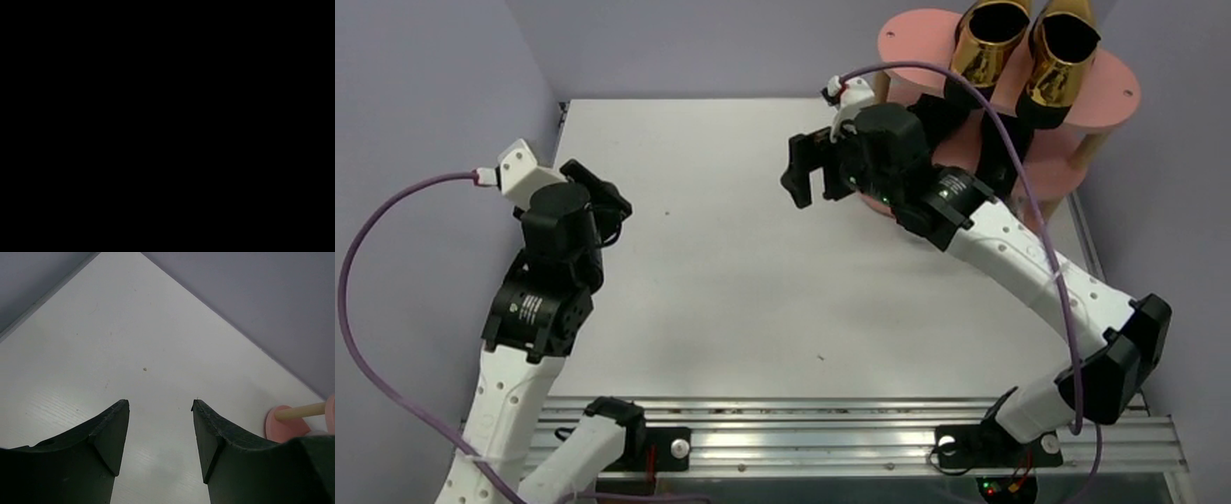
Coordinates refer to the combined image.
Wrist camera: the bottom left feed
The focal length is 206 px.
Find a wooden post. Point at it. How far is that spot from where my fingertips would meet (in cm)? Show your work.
Where the fingertips would meet: pixel (160, 403), depth ≈ 14.9 cm
Wooden post: pixel (306, 411), depth ≈ 52.6 cm
Ahead = object depth − fingertip depth = 52.6 − 14.9 = 37.7 cm
Right of the fingertips ≈ 36.2 cm
Down from the fingertips ≈ 6.2 cm
Total distance = √(ahead² + right² + down²) = √(37.7² + 36.2² + 6.2²) = 52.6 cm
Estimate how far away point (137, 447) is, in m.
0.43
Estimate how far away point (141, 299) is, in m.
0.55
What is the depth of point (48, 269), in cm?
45.2
